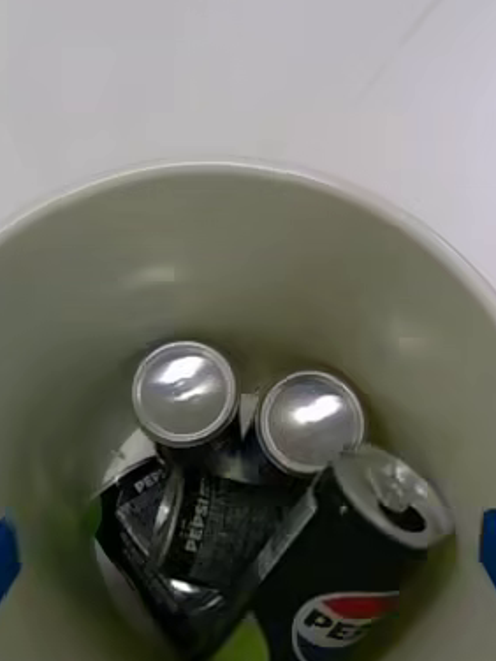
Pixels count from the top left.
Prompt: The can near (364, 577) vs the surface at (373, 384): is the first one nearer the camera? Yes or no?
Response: Yes.

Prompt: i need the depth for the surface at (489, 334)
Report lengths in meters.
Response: Looks like 0.213 meters.

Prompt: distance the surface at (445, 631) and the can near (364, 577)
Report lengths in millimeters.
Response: Around 33 millimeters.

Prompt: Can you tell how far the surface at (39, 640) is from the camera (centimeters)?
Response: Roughly 27.0 centimeters from the viewpoint.

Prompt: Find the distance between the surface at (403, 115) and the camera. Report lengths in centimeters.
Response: Depth: 49.7 centimeters.

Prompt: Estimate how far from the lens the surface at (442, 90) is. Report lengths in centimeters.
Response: I'd say 50.3 centimeters.

